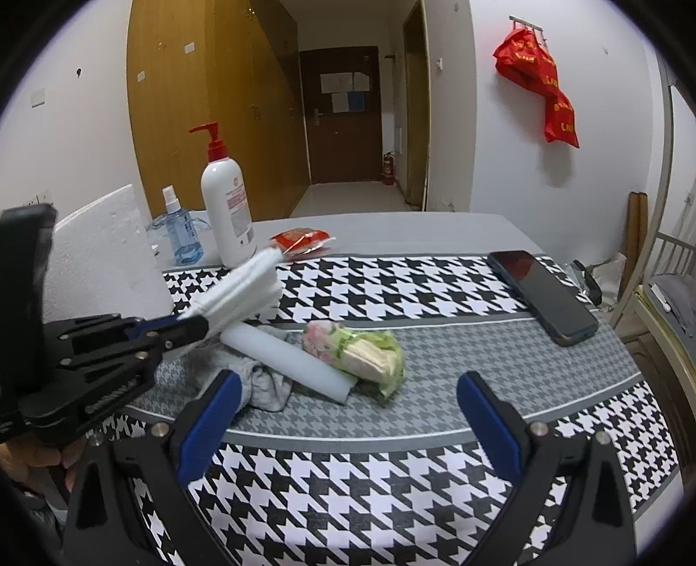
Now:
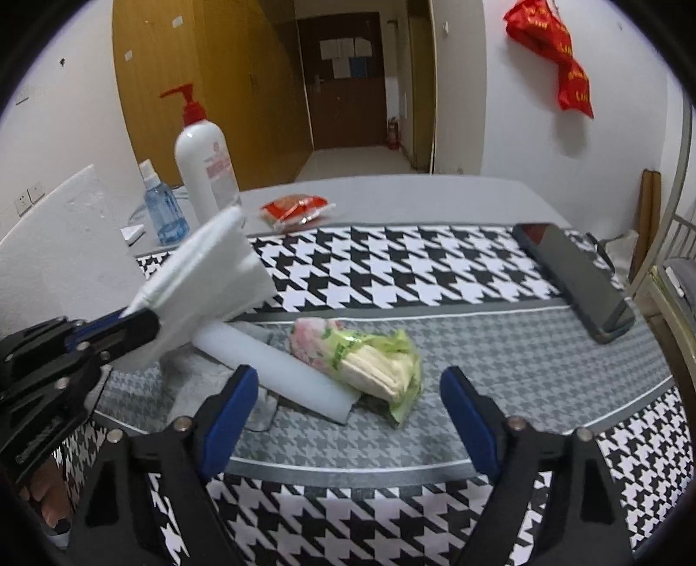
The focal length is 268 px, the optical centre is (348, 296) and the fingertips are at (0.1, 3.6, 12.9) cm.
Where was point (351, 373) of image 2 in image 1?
[351, 360]
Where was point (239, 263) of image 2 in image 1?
[269, 287]
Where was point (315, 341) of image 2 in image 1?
[323, 338]
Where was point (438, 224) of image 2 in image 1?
[422, 255]
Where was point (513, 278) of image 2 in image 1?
[484, 297]
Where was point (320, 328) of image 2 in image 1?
[327, 327]
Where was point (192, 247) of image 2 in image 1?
[241, 274]
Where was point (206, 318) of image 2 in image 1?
[234, 323]
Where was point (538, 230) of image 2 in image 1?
[510, 258]
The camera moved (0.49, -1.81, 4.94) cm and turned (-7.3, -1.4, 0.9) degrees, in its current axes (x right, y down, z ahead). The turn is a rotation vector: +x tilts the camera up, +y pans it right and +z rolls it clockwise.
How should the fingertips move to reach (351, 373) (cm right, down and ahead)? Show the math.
Match in image 1: (351, 360)
Lens distortion: small
Corrected for the turn = (351, 360) rotated by (7.3, 1.4, -0.9) degrees = (358, 325)
Disparity in y = 325 − 373 = -48 px
Pixels from centre = 325 − 296 = 29 px
Depth = (focal length × move down − pixels from centre × move ahead) / disparity = (268 × (-1.81) − 29 × 4.94) / (-48) = (-485.08 − 143.26) / (-48) = -628.34 / (-48) = 13.1 cm
Right of the camera = (x − centre x) × depth / focal length = (351 − 348) × 13.1 / 268 = 0.1 cm
Down from the camera = (y − centre y) × depth / focal length = (373 − 296) × 13.1 / 268 = 3.8 cm
Offset = (right, down, depth) − fingertips = (0.1, 3.8, 13.1) − (0.1, 3.6, 12.9) = (0.0, 0.2, 0.2) cm
Would closing now pinch that exact spot? yes
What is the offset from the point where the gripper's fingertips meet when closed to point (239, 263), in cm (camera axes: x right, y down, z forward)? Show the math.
Match in image 1: (269, 287)
Lens distortion: too large to triangulate
Estimated depth ≈ 14.5 cm
Right of the camera ≈ -6.3 cm
Down from the camera ≈ -1.9 cm
Offset = (right, down, depth) − fingertips = (-6.3, -1.9, 14.5) − (0.1, 3.6, 12.9) = (-6.4, -5.5, 1.6) cm
Would closing now pinch that exact spot? no
